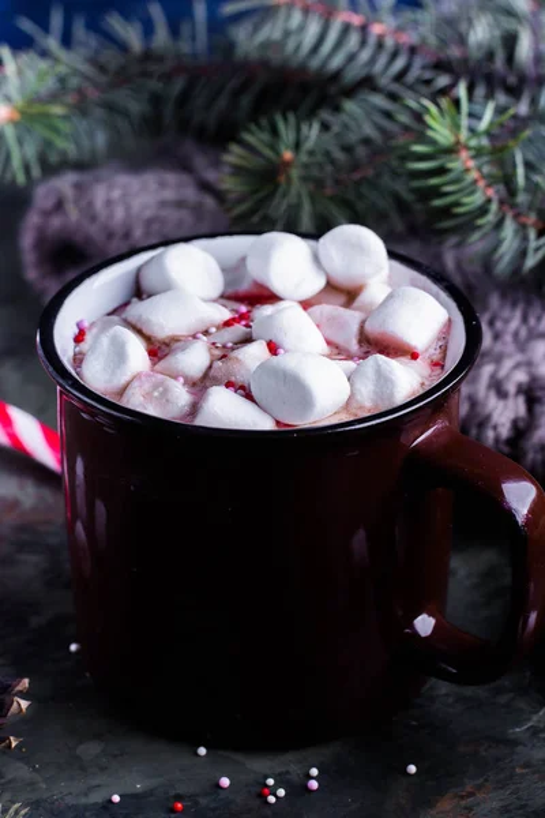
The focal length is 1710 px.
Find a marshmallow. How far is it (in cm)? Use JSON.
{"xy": [173, 315], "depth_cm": 35.0}
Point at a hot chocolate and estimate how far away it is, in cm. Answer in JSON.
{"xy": [267, 334], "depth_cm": 34.2}
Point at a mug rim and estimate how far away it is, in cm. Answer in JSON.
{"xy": [213, 431], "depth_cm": 30.9}
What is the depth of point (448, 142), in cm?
40.5
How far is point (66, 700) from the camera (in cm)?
35.7
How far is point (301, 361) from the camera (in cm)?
31.8
